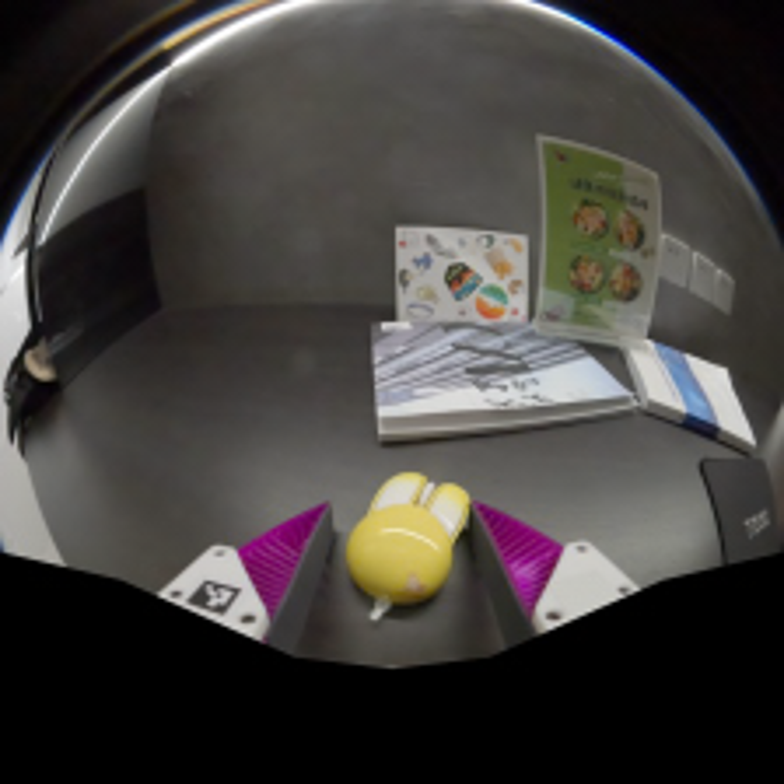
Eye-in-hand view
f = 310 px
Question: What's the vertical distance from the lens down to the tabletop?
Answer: approx. 19.0 cm

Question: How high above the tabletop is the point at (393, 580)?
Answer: approx. 4.0 cm

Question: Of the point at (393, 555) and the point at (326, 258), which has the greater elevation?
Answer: the point at (326, 258)

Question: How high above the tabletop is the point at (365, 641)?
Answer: approx. 0.0 cm

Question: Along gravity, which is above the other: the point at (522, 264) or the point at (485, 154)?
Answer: the point at (485, 154)

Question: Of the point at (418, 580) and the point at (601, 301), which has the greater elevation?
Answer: the point at (601, 301)

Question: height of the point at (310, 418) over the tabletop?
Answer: approx. 0.0 cm

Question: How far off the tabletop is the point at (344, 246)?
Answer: approx. 11.1 cm

